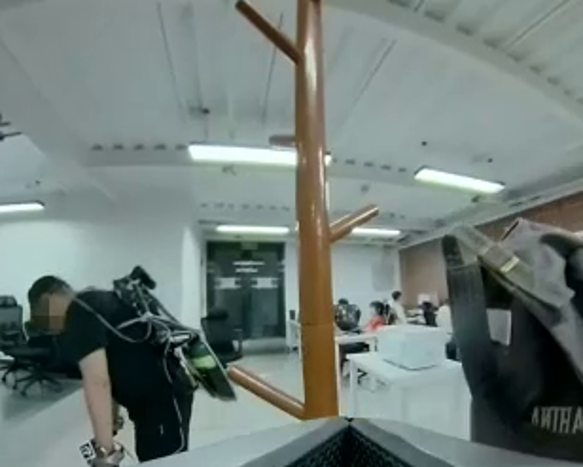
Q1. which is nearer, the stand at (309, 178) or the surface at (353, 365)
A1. The stand at (309, 178)

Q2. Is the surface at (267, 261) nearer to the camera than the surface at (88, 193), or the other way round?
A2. The surface at (88, 193)

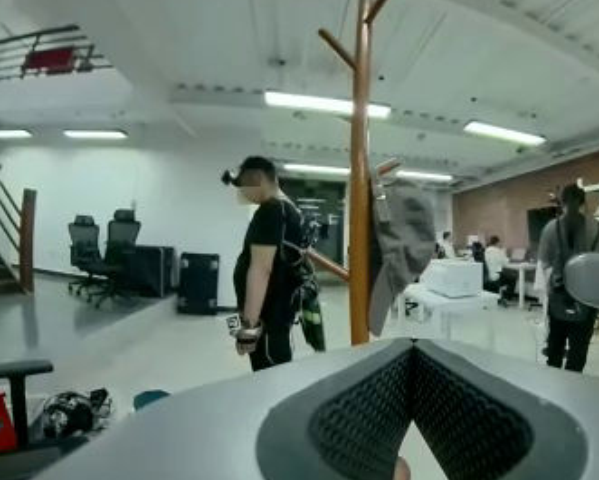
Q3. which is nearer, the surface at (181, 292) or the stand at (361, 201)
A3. The stand at (361, 201)

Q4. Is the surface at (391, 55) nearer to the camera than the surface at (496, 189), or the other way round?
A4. The surface at (391, 55)

